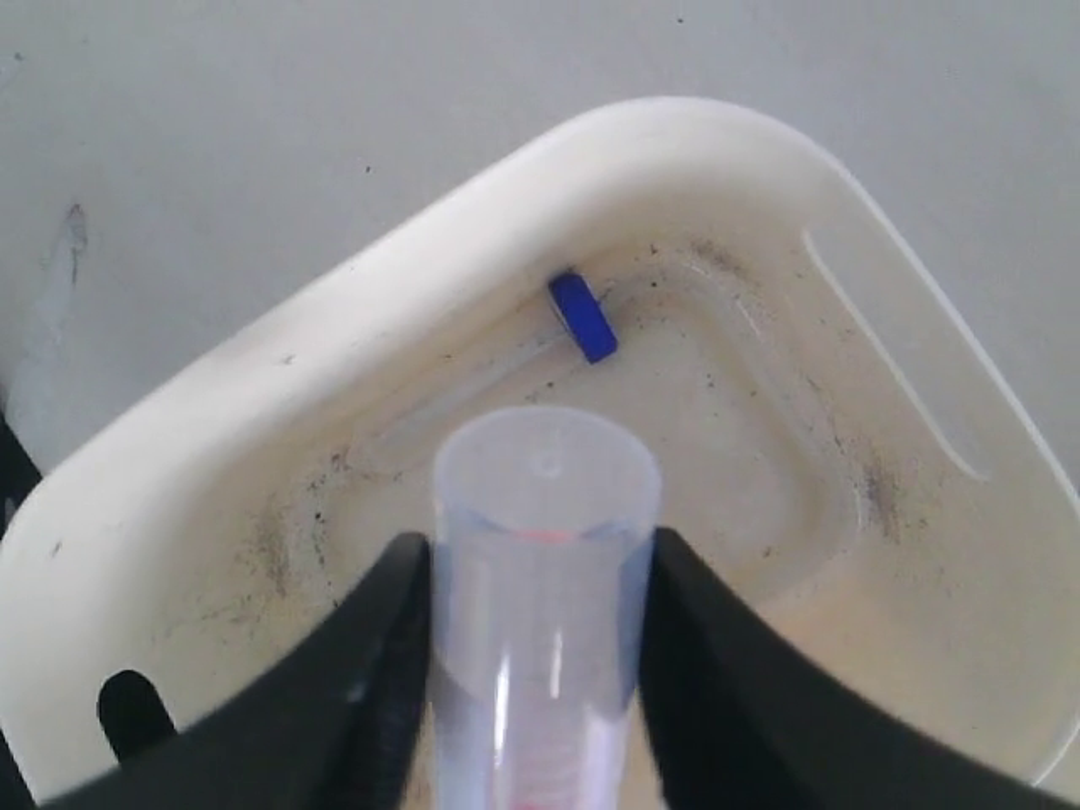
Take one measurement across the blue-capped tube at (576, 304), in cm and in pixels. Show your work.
True size ≈ 3.7 cm
Opposite edges: (558, 274), (607, 357)
Apparent size = √((607 - 558)² + (357 - 274)²) = 96 px
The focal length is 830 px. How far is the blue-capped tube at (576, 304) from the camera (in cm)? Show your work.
Distance from the camera = focal length · true size / apparent size = 830 · 3.7 / 96 = 32.0 cm
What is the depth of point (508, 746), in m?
0.115
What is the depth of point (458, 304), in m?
0.276
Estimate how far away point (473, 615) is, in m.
0.113
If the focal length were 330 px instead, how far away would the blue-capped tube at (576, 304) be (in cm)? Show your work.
Distance from the camera = focal length · true size / apparent size = 330 · 3.7 / 96 = 12.7 cm
